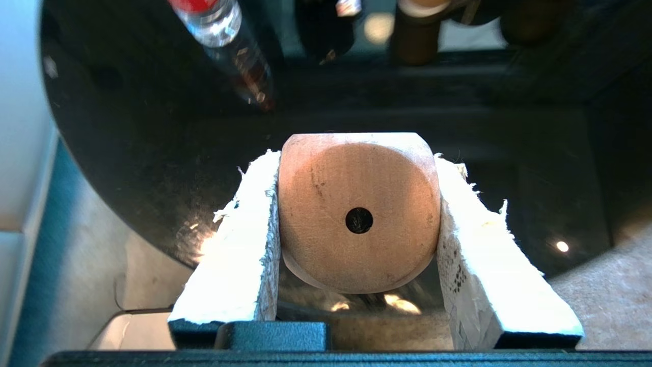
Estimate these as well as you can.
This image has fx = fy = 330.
Which is farther from the spot the photo was taken from, point (126,286) or point (476,179)? Tell me briefly. -> I think point (126,286).
how far past point (221,106) is point (80,237), depth-wise
Report lengths in cm. Tell me briefly. -> Roughly 45.3 centimetres farther from the camera.
Is it more than 70 centimetres from the camera to point (494,142)? (yes/no) -> no
How far does point (262,149) lie from the point of view of this shot in cm? Tell me briefly. -> Looks like 40.0 centimetres.
Now find how far point (476,179) is from point (262,149). Report lengths in cm. Tell me briefly. -> Straight line: 25.1 centimetres.
What's the distance to point (607,74) from the camera position in cm? Tell me briefly. -> Roughly 37.5 centimetres from the viewpoint.
